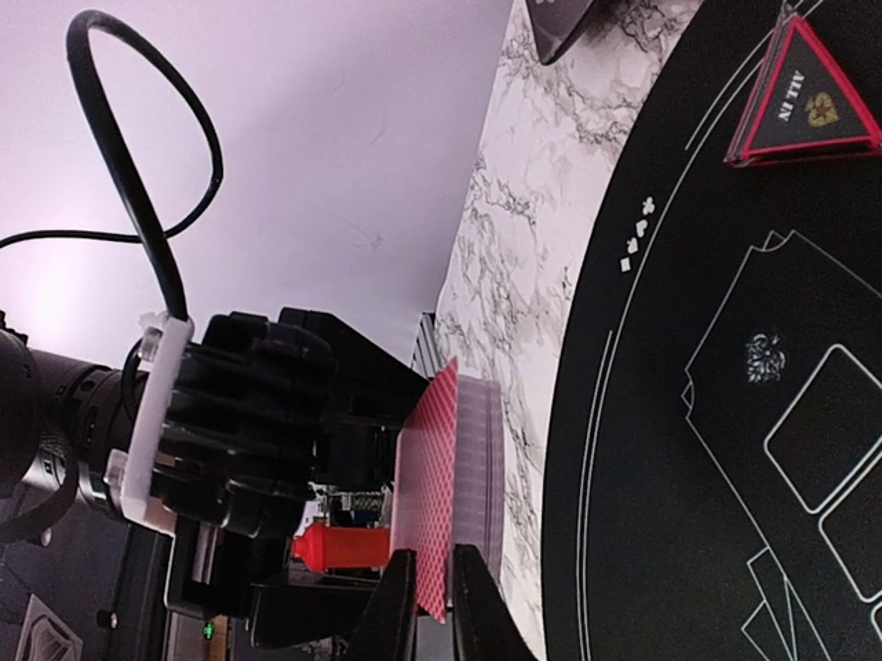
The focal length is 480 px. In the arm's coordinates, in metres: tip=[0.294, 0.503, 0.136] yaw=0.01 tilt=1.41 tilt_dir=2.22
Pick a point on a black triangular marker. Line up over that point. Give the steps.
Black triangular marker: pixel (806, 110)
Where the gripper would land: (774, 518)
Gap right in the image ≈ 0.070 m
Gap up in the image ≈ 0.117 m
Image right, in the arm's axes = (cos(yaw), sin(yaw)) = (cos(0.01), sin(0.01)) = (1.000, 0.010)
Image up, in the arm's axes = (-sin(yaw), cos(yaw)) = (-0.010, 1.000)
Move = gap right × image right + gap up × image up = 0.070 × (1.000, 0.010) + 0.117 × (-0.010, 1.000) = (0.069, 0.118) m
Target = tip + move = (0.294, 0.503) + (0.069, 0.118) = (0.363, 0.621) m
Distance to move = √(0.069² + 0.118²) = 0.137 m
Lined up before the move (within 0.02 m)? 0.137 ≥ 0.02, so no
